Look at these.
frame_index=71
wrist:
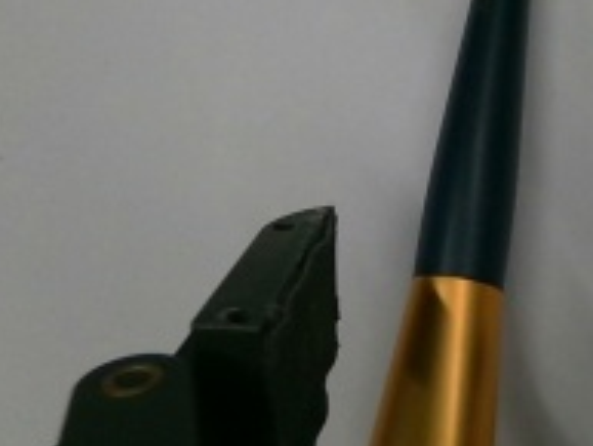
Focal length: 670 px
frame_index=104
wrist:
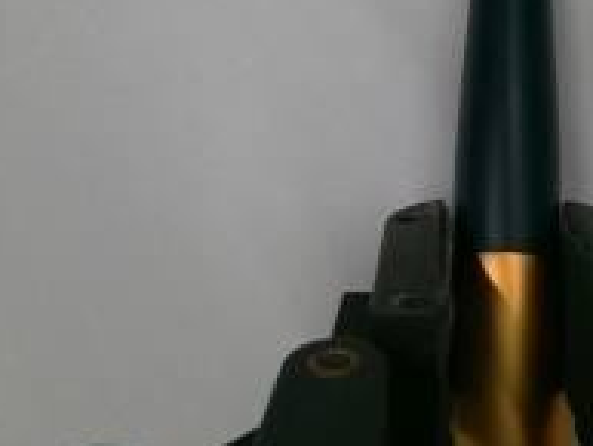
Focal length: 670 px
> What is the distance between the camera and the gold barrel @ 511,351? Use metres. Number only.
0.076
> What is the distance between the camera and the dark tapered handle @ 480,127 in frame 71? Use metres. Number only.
0.122
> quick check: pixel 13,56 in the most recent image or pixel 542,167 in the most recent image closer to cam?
pixel 542,167 in the most recent image
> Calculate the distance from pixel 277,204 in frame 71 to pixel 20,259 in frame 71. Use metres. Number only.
0.057
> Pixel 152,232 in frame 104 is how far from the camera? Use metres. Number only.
0.124
